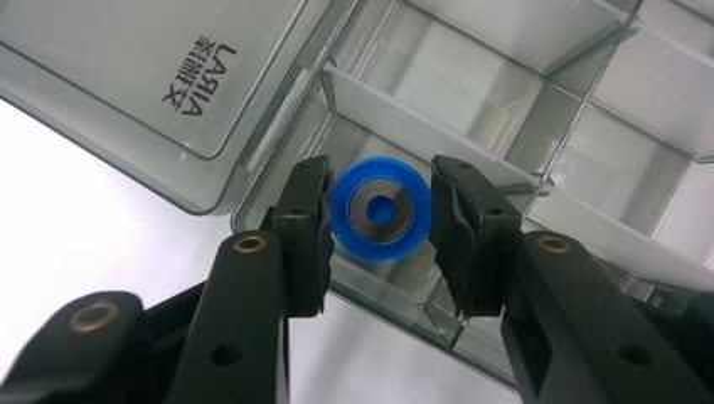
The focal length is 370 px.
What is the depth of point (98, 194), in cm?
13.5
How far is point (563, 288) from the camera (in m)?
0.061
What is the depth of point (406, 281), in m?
0.133
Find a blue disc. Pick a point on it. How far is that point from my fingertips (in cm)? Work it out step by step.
Where the fingertips would meet: pixel (389, 208), depth ~ 11.2 cm
Blue disc: pixel (379, 199), depth ~ 9.5 cm
Forward = object depth - fingertip depth = 9.5 - 11.2 = -1.7 cm
Right of the fingertips ~ -0.4 cm
Down from the fingertips ~ -0.3 cm
Distance = sqrt(forward**2 + right**2 + down**2) = sqrt((-1.7)**2 + (-0.4)**2 + (-0.3)**2) = 1.8 cm
